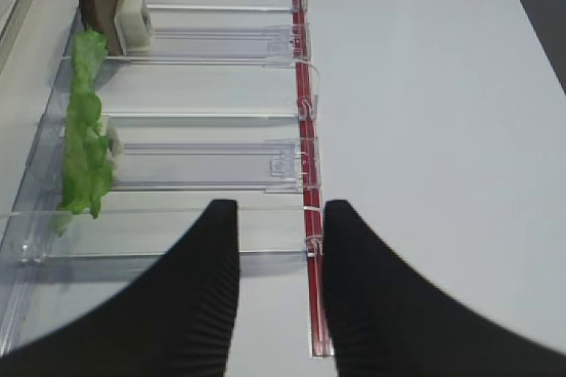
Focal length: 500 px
Which way is the red strip at [320, 341] from the gripper, left or right? right
Along the direction of approach, how far does the red strip at [320, 341] lie ahead of the tips? A rough figure will do. Say it as you would aloud. eleven centimetres
Determine the vertical component, in the gripper camera image, of the red strip at [320, 341]'s offset from the gripper's pointing line. A rough figure will do. Say it as you would aloud. down by fourteen centimetres
